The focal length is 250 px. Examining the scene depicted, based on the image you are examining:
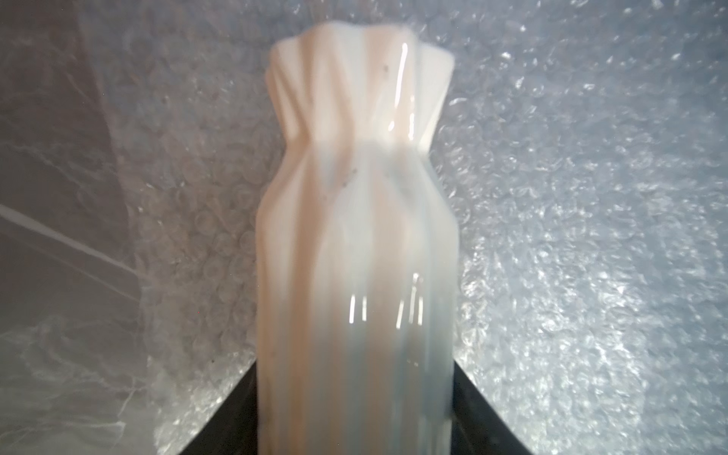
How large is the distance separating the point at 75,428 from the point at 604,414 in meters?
0.25

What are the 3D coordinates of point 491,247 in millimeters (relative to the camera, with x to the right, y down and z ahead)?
(59, 10, 113)

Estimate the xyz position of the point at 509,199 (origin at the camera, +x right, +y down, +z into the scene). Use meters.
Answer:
(0.066, -0.010, 0.111)

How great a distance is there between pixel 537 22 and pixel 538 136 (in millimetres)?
43

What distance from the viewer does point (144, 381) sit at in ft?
0.38

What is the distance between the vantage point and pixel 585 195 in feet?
0.37

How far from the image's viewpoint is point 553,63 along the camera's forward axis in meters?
0.11

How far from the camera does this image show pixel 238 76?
105 mm

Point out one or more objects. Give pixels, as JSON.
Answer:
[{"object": "vase", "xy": [354, 236]}]

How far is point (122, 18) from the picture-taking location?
10.2 centimetres

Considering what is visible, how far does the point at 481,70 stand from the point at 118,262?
0.17 m

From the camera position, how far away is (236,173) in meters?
0.11

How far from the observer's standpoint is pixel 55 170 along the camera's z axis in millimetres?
107

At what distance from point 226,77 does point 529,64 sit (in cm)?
12.6

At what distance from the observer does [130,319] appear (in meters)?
0.11
